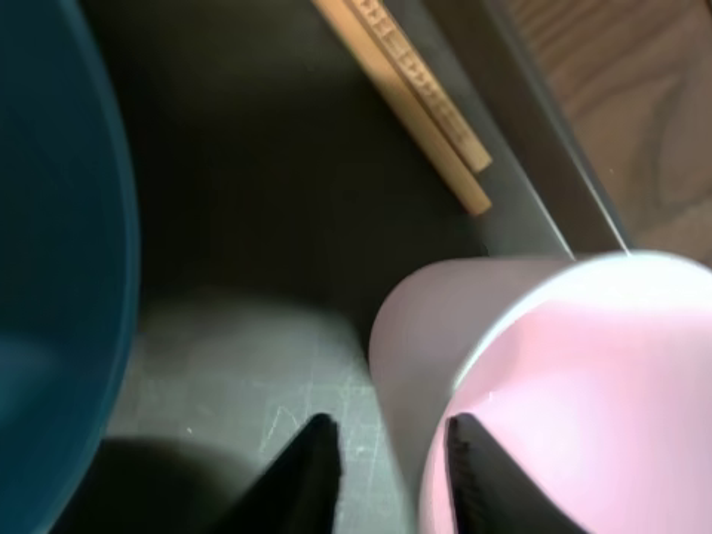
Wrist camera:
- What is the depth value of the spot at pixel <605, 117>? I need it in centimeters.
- 16.5 cm
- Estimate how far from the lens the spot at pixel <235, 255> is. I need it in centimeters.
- 14.5 cm
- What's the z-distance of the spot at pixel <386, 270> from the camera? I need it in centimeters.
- 15.5 cm
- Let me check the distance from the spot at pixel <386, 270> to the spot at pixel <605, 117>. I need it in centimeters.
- 9.6 cm
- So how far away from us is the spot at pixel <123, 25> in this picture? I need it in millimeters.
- 133 mm
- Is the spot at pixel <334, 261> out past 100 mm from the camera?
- yes
